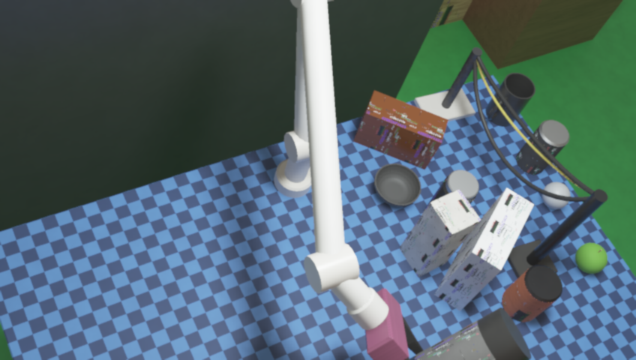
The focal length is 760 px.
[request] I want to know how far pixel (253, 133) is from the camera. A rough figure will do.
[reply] 2.0 metres
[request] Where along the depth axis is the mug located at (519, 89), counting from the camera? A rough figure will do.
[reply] 1.7 metres
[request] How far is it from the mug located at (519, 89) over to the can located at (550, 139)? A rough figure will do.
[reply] 0.2 metres
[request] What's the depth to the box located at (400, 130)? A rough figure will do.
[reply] 1.5 metres
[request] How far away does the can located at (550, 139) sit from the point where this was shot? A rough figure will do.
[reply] 1.5 metres
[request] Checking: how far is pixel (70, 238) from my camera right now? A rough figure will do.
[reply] 1.4 metres
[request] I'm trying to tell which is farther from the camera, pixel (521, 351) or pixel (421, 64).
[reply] pixel (421, 64)
